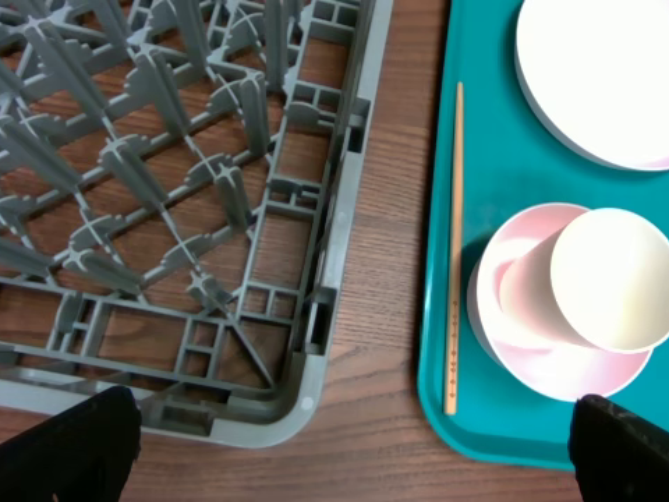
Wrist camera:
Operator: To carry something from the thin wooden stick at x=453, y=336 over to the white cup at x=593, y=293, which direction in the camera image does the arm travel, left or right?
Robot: Right
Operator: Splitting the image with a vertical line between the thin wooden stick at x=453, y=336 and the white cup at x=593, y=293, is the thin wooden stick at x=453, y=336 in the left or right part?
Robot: Left
